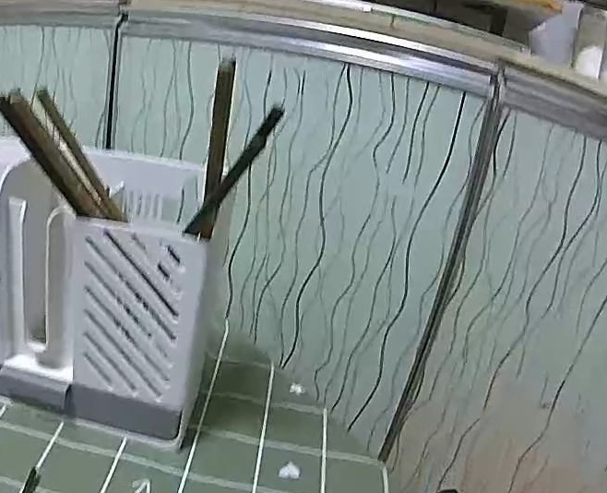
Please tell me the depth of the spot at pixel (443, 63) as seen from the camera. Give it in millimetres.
Approximately 574 mm.
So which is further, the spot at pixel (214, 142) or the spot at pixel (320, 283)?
The spot at pixel (320, 283).
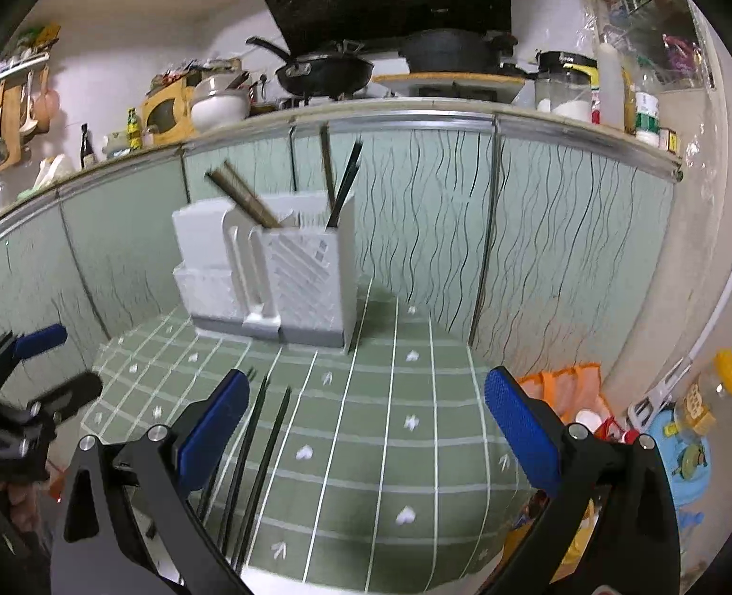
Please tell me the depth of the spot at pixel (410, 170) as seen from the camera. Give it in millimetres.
Approximately 541 mm.
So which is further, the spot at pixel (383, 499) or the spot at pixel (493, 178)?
The spot at pixel (493, 178).
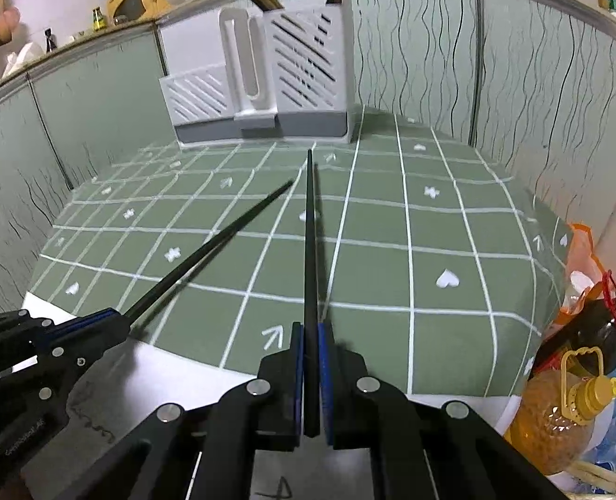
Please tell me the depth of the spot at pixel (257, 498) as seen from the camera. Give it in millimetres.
Approximately 83 mm.
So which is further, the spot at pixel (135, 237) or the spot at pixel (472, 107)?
The spot at pixel (472, 107).
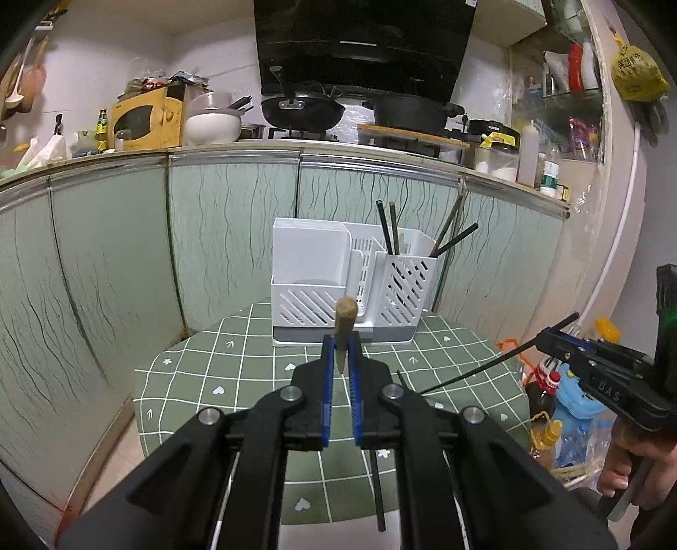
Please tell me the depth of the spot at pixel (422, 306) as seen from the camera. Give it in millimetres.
Approximately 402 mm.
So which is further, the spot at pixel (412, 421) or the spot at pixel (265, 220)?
The spot at pixel (265, 220).
